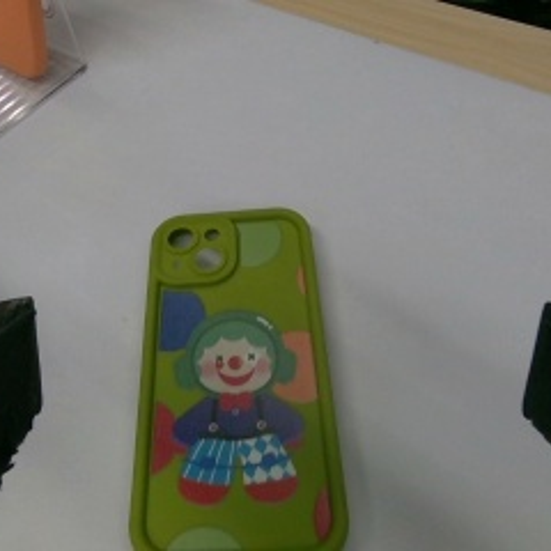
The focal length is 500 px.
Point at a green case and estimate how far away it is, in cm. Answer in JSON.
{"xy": [237, 455], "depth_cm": 18.1}
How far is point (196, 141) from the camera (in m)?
0.288
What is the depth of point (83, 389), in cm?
21.3
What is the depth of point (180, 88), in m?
0.317
